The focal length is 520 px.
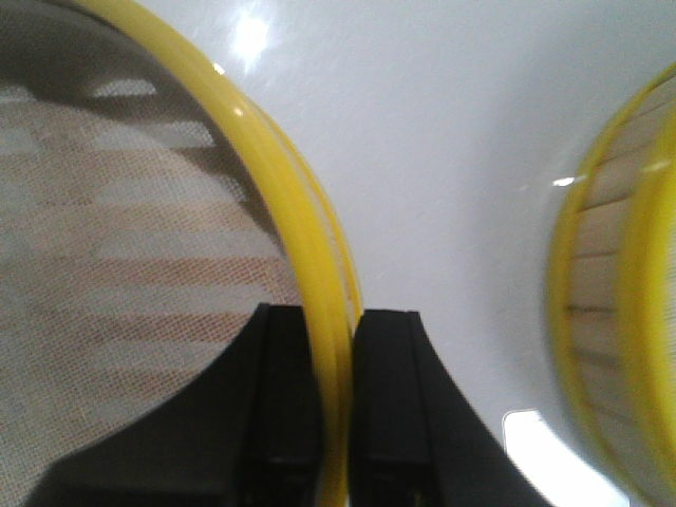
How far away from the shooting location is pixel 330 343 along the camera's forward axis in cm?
9.5

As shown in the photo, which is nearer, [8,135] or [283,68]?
[8,135]

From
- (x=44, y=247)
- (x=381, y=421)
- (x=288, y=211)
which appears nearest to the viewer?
(x=381, y=421)

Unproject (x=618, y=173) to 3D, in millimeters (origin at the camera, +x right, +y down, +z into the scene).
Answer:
(94, -19, 175)

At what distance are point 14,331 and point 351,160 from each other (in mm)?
136

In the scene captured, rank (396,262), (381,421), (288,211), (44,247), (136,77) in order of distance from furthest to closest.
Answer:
(396,262), (44,247), (136,77), (288,211), (381,421)

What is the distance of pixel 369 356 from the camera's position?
95 mm

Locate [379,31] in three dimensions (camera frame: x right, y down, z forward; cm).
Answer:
(1.8, -8.5, 22.4)

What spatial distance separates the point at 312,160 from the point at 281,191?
0.395 ft

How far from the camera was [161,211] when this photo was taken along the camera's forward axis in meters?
0.163

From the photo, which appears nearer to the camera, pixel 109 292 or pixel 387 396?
pixel 387 396

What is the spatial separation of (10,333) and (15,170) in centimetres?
5.2

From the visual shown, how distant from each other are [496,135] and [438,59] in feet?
0.135

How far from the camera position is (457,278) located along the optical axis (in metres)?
0.214

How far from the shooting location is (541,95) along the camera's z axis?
0.728ft

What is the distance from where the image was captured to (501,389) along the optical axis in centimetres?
21.1

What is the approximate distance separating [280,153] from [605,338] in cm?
12.9

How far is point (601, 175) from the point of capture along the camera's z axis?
0.187 metres

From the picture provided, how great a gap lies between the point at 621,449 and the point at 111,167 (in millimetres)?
195

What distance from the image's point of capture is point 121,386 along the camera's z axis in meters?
0.159

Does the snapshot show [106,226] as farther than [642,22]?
No

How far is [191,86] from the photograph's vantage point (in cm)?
10.6

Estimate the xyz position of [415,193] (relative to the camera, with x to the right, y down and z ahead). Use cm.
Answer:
(3.2, -1.5, 21.8)
